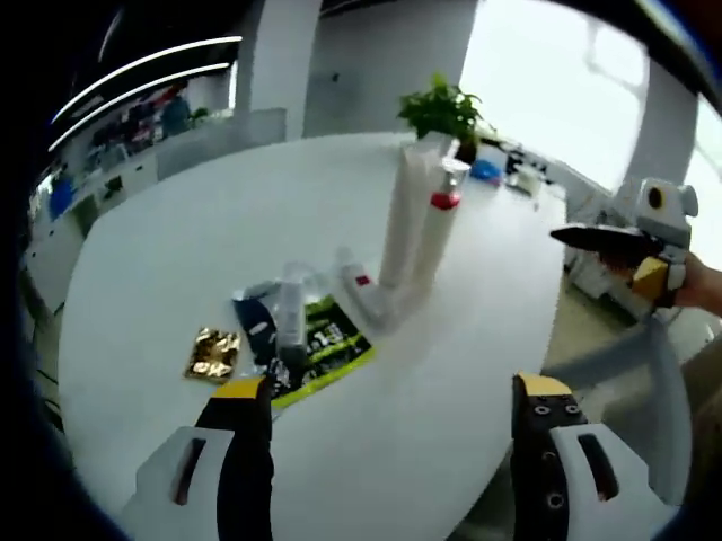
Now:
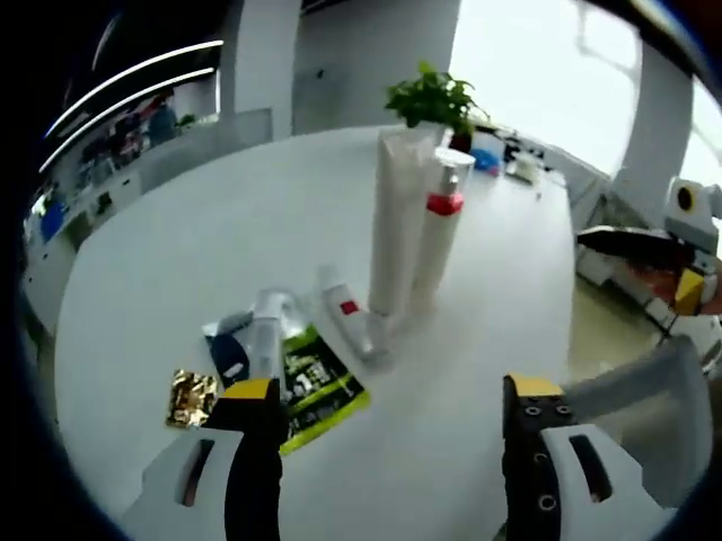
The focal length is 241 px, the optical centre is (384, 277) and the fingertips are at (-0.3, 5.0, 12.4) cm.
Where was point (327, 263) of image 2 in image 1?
[344, 246]
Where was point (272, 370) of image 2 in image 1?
[298, 322]
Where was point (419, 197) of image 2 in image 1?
[425, 196]
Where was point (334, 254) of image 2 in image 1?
[349, 241]
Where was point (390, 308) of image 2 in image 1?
[398, 281]
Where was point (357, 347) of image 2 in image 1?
[368, 312]
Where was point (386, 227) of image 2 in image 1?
[400, 220]
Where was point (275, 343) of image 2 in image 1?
[301, 303]
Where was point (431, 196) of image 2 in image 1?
[434, 195]
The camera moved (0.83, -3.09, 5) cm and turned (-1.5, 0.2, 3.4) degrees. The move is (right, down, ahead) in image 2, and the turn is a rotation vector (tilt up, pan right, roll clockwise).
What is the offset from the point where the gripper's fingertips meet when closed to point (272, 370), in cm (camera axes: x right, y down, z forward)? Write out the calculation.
Match in image 1: (298, 322)
Lens distortion: too large to triangulate
Estimated depth: about 16.1 cm
Right of the camera: about -8.6 cm
Down from the camera: about 7.1 cm
Offset = (right, down, depth) - fingertips = (-8.6, 7.1, 16.1) - (-0.3, 5.0, 12.4) = (-8.3, 2.1, 3.7) cm
If I closed now, would that point be between the fingertips? no
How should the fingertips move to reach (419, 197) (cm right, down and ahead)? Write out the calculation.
Match in image 1: (425, 196)
Lens distortion: too large to triangulate
Estimated depth: about 15.5 cm
Right of the camera: about 2.4 cm
Down from the camera: about -5.4 cm
Offset = (right, down, depth) - fingertips = (2.4, -5.4, 15.5) - (-0.3, 5.0, 12.4) = (2.7, -10.4, 3.1) cm
If I closed now, would that point be between the fingertips? no
